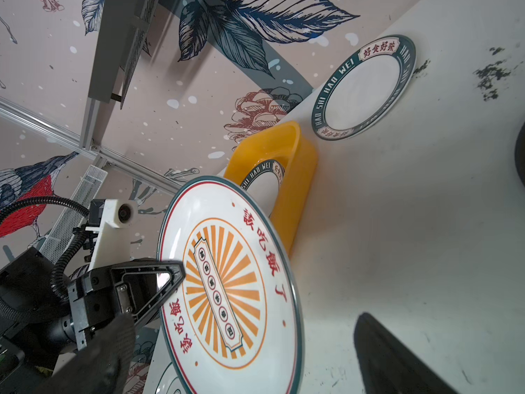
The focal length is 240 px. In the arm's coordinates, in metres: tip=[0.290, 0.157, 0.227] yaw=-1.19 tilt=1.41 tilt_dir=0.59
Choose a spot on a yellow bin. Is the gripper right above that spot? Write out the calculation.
Yellow bin: at (279, 143)
Spot straight below the gripper: (461, 390)
Offset right in the picture ~ -0.079 m
Offset up in the picture ~ 0.387 m
Picture right, in the arm's axes = (cos(yaw), sin(yaw)) = (cos(-1.19), sin(-1.19)) = (0.372, -0.928)
Picture up, in the arm's axes = (-sin(yaw), cos(yaw)) = (0.928, 0.372)
Move = offset right * picture right + offset up * picture up = -0.079 * (0.372, -0.928) + 0.387 * (0.928, 0.372) = (0.330, 0.217) m
Target = tip + move = (0.290, 0.157) + (0.330, 0.217) = (0.620, 0.374) m
Length of the move = sqrt(0.330**2 + 0.217**2) = 0.395 m
Lined up (within 0.02 m)? 0.395 >= 0.02, so no
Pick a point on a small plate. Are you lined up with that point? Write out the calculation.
Small plate: at (366, 84)
Spot straight below the gripper: (461, 390)
Offset right in the picture ~ 0.095 m (measured in the arm's xy plane; from this camera angle, the point appears left of the landing spot)
Offset up in the picture ~ 0.370 m
Picture right, in the arm's axes = (cos(yaw), sin(yaw)) = (cos(-1.19), sin(-1.19)) = (0.372, -0.928)
Picture up, in the arm's axes = (-sin(yaw), cos(yaw)) = (0.928, 0.372)
Move = offset right * picture right + offset up * picture up = 0.095 * (0.372, -0.928) + 0.370 * (0.928, 0.372) = (0.379, 0.049) m
Target = tip + move = (0.290, 0.157) + (0.379, 0.049) = (0.669, 0.206) m
Length of the move = sqrt(0.379**2 + 0.049**2) = 0.382 m
Lined up (within 0.02 m)? 0.382 >= 0.02, so no
